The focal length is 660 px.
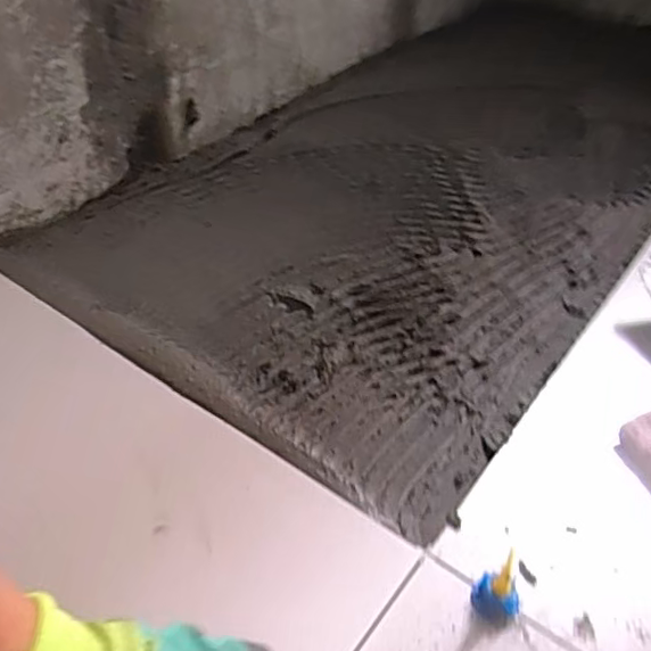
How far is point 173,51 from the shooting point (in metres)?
0.88

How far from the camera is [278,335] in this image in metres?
0.70

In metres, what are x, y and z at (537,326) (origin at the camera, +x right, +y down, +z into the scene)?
(0.228, 0.001, 0.709)

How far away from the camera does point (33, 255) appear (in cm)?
79.9

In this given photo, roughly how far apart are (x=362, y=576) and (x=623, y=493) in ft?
0.74

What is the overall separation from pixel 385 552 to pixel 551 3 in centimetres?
126.1

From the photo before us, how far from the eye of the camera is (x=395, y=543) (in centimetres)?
50.9

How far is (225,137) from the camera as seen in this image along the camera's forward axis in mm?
1019

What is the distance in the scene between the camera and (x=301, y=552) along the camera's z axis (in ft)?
1.64

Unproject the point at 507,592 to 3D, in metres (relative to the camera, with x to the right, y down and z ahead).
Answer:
(0.126, 0.185, 0.457)

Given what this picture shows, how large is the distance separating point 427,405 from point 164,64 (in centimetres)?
58.1

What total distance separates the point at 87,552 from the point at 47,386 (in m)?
0.19

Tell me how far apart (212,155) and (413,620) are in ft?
2.42

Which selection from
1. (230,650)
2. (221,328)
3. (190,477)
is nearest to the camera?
(230,650)

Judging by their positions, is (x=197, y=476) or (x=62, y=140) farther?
(x=62, y=140)

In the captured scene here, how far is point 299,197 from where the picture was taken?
906mm

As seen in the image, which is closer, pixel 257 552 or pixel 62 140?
pixel 257 552

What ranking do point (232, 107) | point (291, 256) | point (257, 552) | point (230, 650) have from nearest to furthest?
1. point (230, 650)
2. point (257, 552)
3. point (291, 256)
4. point (232, 107)

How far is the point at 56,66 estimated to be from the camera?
76.2cm

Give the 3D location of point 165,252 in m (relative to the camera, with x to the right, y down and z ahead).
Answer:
(-0.197, -0.091, 0.816)

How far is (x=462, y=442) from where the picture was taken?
0.60m

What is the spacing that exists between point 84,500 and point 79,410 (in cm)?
10.4

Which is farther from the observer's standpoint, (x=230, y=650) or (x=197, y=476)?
(x=197, y=476)
